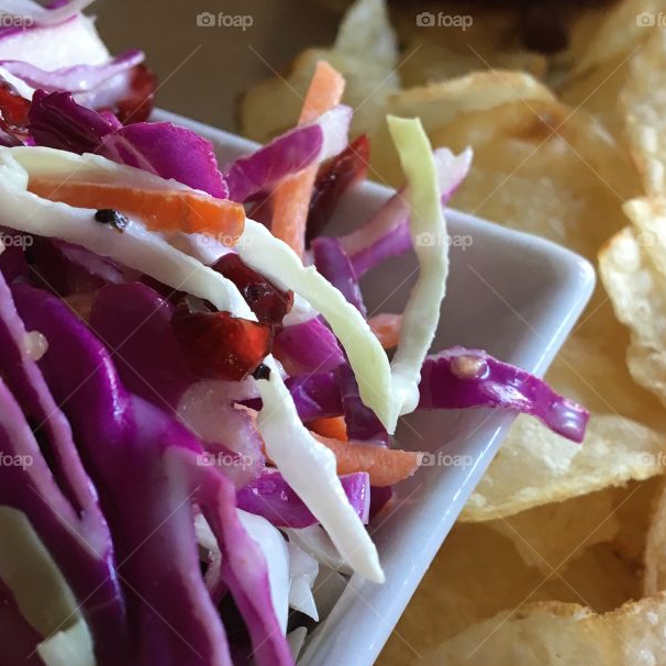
**Which is nearer in depth, the spot at pixel (131, 452) or the shredded green cabbage located at (426, 258)? Answer in a sentence.**
Of the shredded green cabbage located at (426, 258) and the spot at pixel (131, 452), the one nearer the lens is the spot at pixel (131, 452).

**Which of these two is further from the camera: the spot at pixel (658, 266), the shredded carrot located at (150, 204)? Answer in a sentence.**
Of the pair the spot at pixel (658, 266) and the shredded carrot located at (150, 204), the one farther out is the spot at pixel (658, 266).

**What is the distance between the camera and the spot at pixel (52, 430) in inches? Answer in a sentence.**
The spot at pixel (52, 430) sits 7.0 inches from the camera.

**I need to know if the spot at pixel (488, 275) is closer than 6 inches to the camera.**
no

**Between the shredded green cabbage located at (426, 258) and the shredded carrot located at (150, 204), how far is it in inches? Answer in a sentence.**
As the crow flies, the shredded carrot located at (150, 204) to the shredded green cabbage located at (426, 258) is 1.4 inches.

